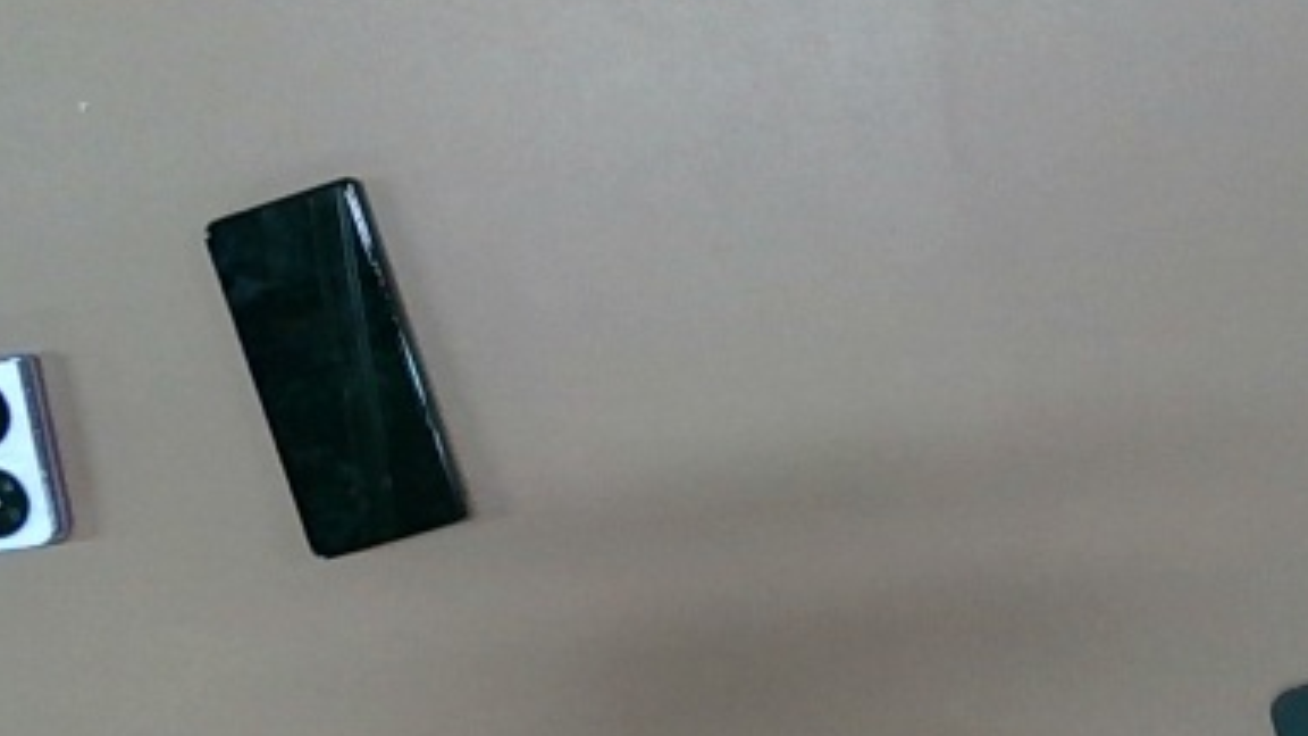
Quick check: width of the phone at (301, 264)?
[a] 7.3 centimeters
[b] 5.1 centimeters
[a] 7.3 centimeters
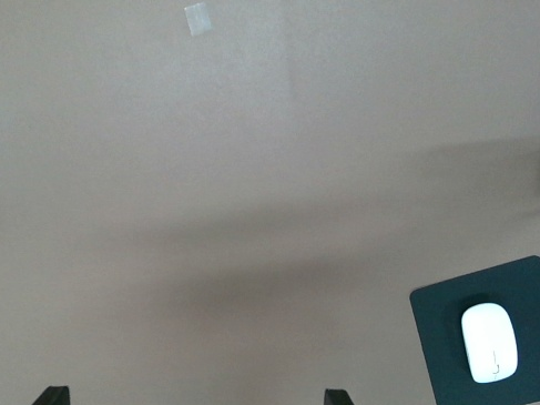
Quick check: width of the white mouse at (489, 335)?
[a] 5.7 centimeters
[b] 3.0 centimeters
[a] 5.7 centimeters
